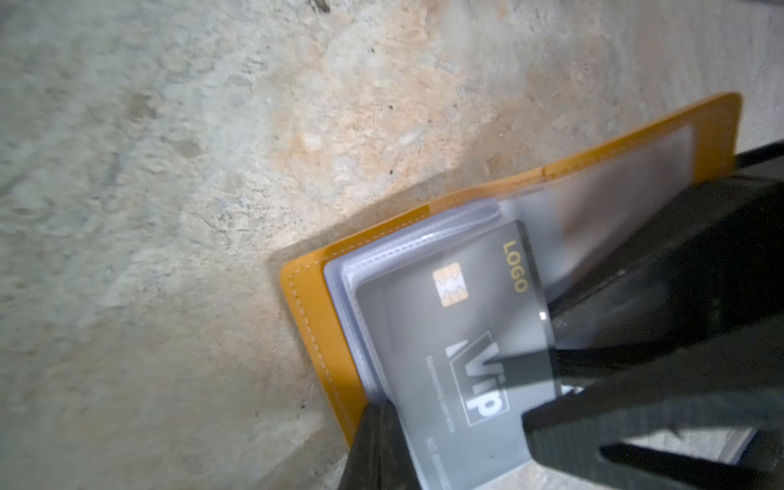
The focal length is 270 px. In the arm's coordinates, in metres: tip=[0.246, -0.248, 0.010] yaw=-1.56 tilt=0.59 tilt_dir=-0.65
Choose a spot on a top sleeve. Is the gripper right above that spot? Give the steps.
Top sleeve: at (339, 280)
Spot straight below the gripper: (368, 410)
Error right in the picture ≈ -0.015 m
Error up in the picture ≈ 0.045 m
Picture right, in the arm's axes = (cos(yaw), sin(yaw)) = (cos(-1.56), sin(-1.56)) = (0.011, -1.000)
Picture up, in the arm's axes = (-sin(yaw), cos(yaw)) = (1.000, 0.011)
Move = error right * picture right + error up * picture up = -0.015 * (0.011, -1.000) + 0.045 * (1.000, 0.011) = (0.045, 0.015) m
Target = tip + move = (0.246, -0.248) + (0.045, 0.015) = (0.291, -0.233) m
Distance to move = sqrt(0.045^2 + 0.015^2) = 0.047 m
Lined up (within 0.02 m)? 0.047 >= 0.02, so no
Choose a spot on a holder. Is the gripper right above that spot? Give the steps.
Holder: at (323, 331)
Spot straight below the gripper: (368, 410)
Error right in the picture ≈ -0.019 m
Error up in the picture ≈ 0.031 m
Picture right, in the arm's axes = (cos(yaw), sin(yaw)) = (cos(-1.56), sin(-1.56)) = (0.011, -1.000)
Picture up, in the arm's axes = (-sin(yaw), cos(yaw)) = (1.000, 0.011)
Move = error right * picture right + error up * picture up = -0.019 * (0.011, -1.000) + 0.031 * (1.000, 0.011) = (0.031, 0.019) m
Target = tip + move = (0.246, -0.248) + (0.031, 0.019) = (0.277, -0.229) m
Distance to move = sqrt(0.031^2 + 0.019^2) = 0.036 m
Lined up (within 0.02 m)? 0.036 >= 0.02, so no
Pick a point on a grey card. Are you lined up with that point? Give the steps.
Grey card: at (403, 331)
Spot straight below the gripper: (368, 410)
Error right in the picture ≈ 0.003 m
Error up in the picture ≈ 0.031 m
Picture right, in the arm's axes = (cos(yaw), sin(yaw)) = (cos(-1.56), sin(-1.56)) = (0.011, -1.000)
Picture up, in the arm's axes = (-sin(yaw), cos(yaw)) = (1.000, 0.011)
Move = error right * picture right + error up * picture up = 0.003 * (0.011, -1.000) + 0.031 * (1.000, 0.011) = (0.031, -0.003) m
Target = tip + move = (0.246, -0.248) + (0.031, -0.003) = (0.277, -0.251) m
Distance to move = sqrt(0.031^2 + (-0.003)^2) = 0.031 m
Lined up (within 0.02 m)? 0.031 >= 0.02, so no
